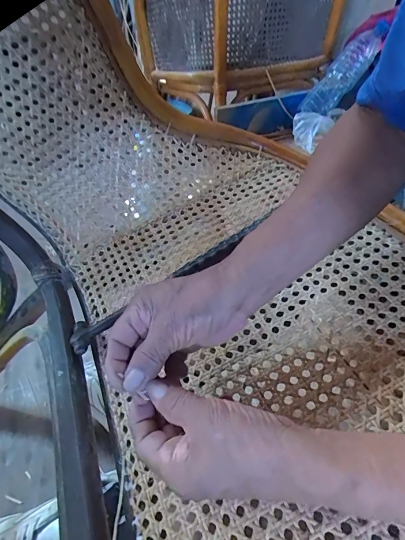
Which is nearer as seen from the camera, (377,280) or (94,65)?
(377,280)

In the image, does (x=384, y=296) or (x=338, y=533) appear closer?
(x=338, y=533)

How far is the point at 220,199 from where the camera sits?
1.562ft

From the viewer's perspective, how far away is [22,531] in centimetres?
39.7

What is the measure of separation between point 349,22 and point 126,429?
1.268 metres

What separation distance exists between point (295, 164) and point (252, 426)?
39.7 centimetres

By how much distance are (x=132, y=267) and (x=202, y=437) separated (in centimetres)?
27.3

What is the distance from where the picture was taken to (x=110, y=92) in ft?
1.381

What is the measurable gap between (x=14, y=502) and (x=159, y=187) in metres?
0.530

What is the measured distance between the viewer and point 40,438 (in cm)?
57.4

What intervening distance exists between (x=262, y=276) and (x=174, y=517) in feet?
0.664

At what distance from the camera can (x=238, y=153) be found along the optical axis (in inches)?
20.07

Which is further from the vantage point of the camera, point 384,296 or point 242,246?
point 384,296

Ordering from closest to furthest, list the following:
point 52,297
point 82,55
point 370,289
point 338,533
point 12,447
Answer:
point 338,533, point 370,289, point 82,55, point 52,297, point 12,447

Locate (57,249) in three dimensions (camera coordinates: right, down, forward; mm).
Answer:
(-211, -30, 483)

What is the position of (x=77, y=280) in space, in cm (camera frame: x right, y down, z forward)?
(-17.5, 1.4, 46.1)

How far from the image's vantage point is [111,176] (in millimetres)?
464

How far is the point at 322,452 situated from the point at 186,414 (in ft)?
0.290

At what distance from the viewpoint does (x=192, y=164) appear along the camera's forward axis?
50.0cm

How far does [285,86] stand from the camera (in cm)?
99.2

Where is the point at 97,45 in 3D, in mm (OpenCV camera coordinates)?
(-122, -262, 387)

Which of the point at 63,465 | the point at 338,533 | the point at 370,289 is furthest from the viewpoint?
the point at 370,289

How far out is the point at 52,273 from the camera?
0.457m
